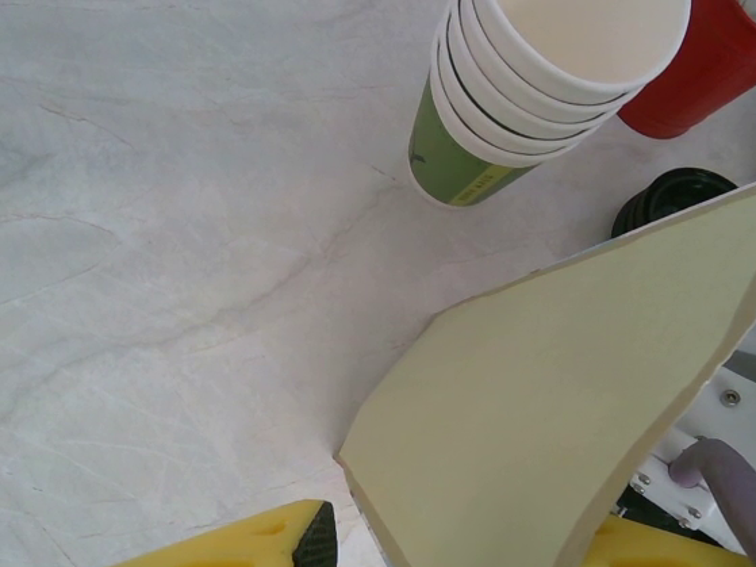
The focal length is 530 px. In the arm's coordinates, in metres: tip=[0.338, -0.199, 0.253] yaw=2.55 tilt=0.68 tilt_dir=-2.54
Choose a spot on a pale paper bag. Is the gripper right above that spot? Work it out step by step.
Pale paper bag: at (491, 452)
Going straight down, the gripper lands at: (314, 453)
Gap right in the picture ≈ 0.015 m
Gap up in the picture ≈ 0.012 m
Picture right, in the arm's axes = (cos(yaw), sin(yaw)) = (cos(2.55), sin(2.55)) = (-0.830, 0.558)
Picture up, in the arm's axes = (-sin(yaw), cos(yaw)) = (-0.558, -0.830)
Move = gap right × picture right + gap up × picture up = 0.015 × (-0.830, 0.558) + 0.012 × (-0.558, -0.830) = (-0.019, -0.002) m
Goal = tip + move = (0.338, -0.199) + (-0.019, -0.002) = (0.319, -0.201) m
Length of the move = √((-0.019)² + (-0.002)²) = 0.019 m
Lined up (within 0.02 m)? 0.019 < 0.02, so yes
